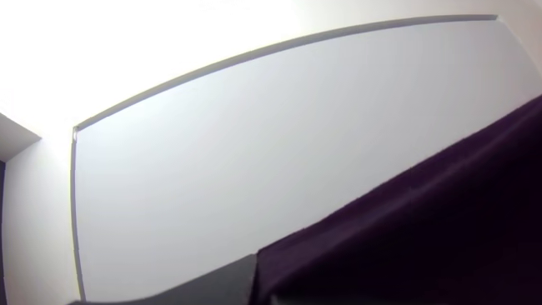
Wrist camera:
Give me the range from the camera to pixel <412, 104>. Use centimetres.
75.2 centimetres

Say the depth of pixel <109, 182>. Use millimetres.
853 millimetres

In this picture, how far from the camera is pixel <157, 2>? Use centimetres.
110.2 centimetres

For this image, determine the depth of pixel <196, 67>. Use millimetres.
912 millimetres

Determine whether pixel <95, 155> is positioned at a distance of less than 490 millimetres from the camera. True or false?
false

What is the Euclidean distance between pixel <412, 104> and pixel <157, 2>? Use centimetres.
110.8 centimetres

